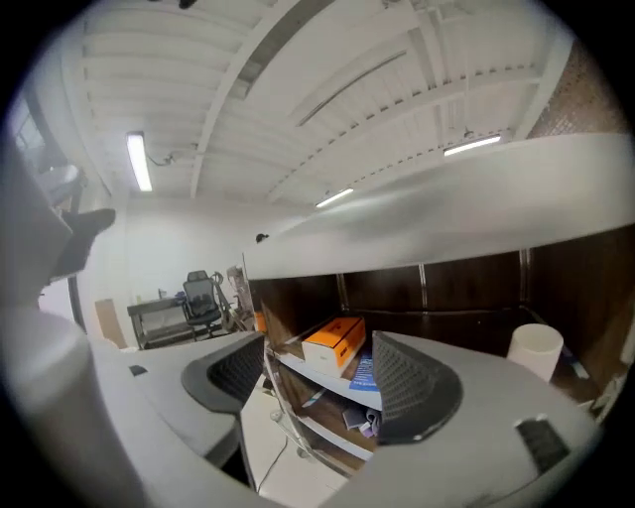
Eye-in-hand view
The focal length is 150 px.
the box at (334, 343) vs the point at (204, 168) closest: the box at (334, 343)
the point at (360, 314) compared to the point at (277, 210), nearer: the point at (360, 314)
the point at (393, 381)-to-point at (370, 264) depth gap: 0.076 m
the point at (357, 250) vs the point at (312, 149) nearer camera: the point at (357, 250)
